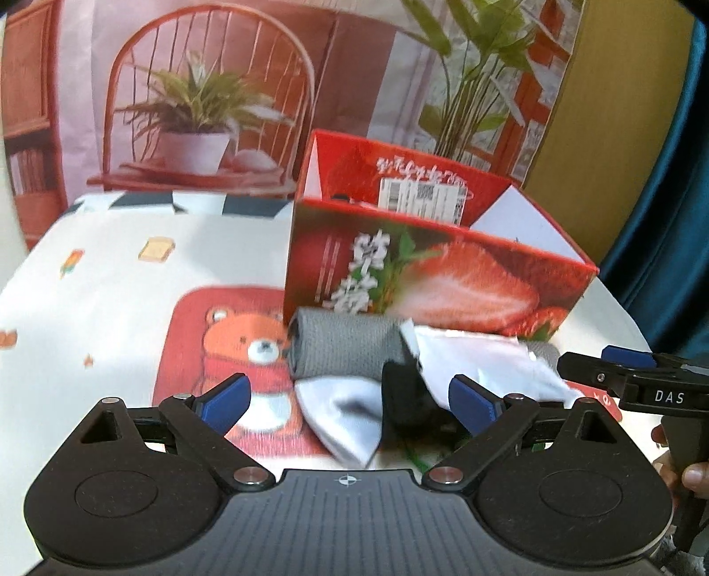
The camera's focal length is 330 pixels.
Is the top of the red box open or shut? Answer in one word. Open
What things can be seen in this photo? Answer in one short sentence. A red box with a strawberry picture, some gray, white and black cloth items, a bear-patterned mat, a white table, a plant backdrop, a blue curtain and robot grippers are in view.
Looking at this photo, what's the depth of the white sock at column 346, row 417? 0.217 m
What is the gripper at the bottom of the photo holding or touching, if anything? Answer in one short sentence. It doesn't appear to be holding anything.
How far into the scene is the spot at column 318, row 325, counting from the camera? 0.255 m
